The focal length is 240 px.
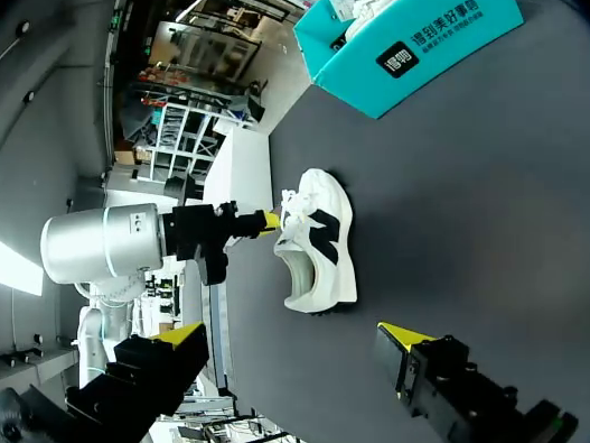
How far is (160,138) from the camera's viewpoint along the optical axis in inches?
132.80

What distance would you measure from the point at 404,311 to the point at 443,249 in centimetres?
11.0

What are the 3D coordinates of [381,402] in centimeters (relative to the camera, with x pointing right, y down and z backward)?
(14.9, 30.0, -29.1)

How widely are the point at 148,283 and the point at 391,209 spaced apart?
1.796 meters

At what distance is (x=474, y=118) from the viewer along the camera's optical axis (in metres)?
0.244

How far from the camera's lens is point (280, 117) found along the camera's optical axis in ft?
8.794

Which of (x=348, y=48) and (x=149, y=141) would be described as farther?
(x=149, y=141)

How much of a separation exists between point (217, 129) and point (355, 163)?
3.499 metres

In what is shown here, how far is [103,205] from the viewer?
12.612 ft

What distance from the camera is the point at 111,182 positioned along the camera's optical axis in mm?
3987

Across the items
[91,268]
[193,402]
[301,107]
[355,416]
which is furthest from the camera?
[193,402]

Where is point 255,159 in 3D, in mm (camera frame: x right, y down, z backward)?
(-126, -201, -741)

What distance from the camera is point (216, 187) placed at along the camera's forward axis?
2.596 ft

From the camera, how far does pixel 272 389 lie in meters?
0.572

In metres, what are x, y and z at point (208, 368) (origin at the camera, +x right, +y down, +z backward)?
(-0.564, 0.943, -1.238)

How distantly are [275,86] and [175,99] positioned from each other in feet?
4.869

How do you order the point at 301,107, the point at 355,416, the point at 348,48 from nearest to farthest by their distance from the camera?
1. the point at 348,48
2. the point at 355,416
3. the point at 301,107

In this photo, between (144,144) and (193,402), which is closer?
(193,402)

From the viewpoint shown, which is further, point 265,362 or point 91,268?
point 265,362

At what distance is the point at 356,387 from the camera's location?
1.123 ft

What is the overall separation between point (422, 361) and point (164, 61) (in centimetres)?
591.6

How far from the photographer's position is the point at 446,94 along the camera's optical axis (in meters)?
0.282

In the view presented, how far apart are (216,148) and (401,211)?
4633mm
